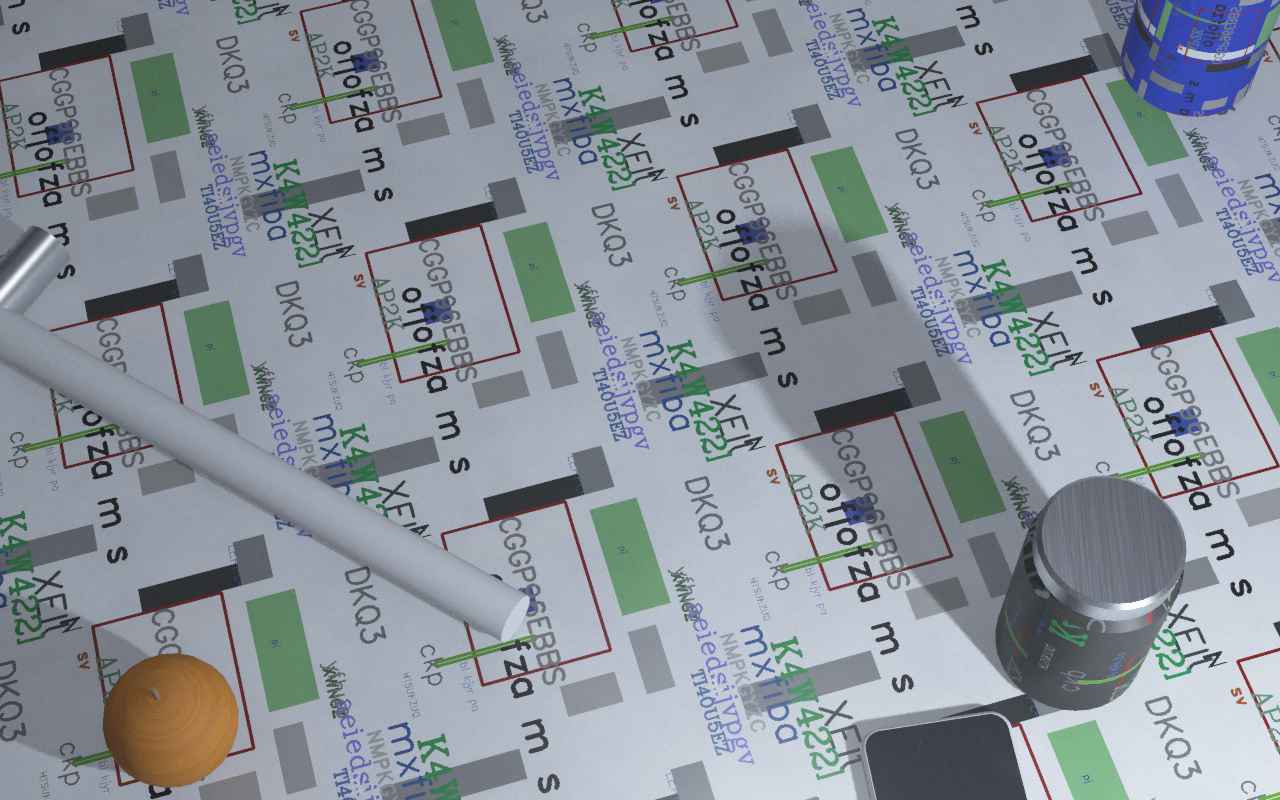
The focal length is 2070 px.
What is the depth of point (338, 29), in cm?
116.4
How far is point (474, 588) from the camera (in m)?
0.964
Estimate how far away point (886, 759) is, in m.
0.938
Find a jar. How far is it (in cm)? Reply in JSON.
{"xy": [1090, 592], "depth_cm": 86.1}
